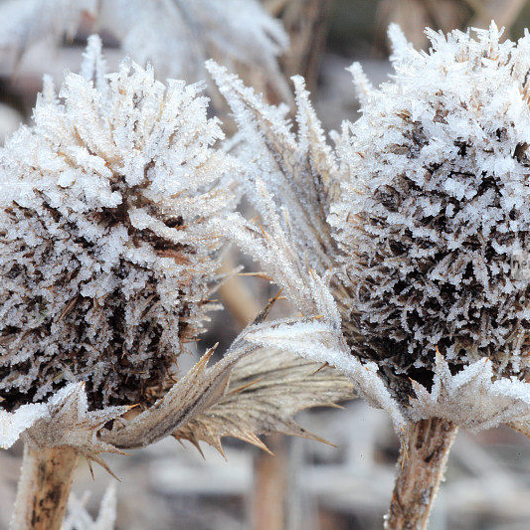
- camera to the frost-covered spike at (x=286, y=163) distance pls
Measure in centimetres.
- 10.4cm
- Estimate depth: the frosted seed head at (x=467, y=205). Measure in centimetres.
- 9.2cm
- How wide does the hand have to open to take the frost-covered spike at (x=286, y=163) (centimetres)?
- 0.8cm
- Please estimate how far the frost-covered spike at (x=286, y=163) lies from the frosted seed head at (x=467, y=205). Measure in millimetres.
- 20mm
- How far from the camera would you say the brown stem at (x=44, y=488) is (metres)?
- 0.101m
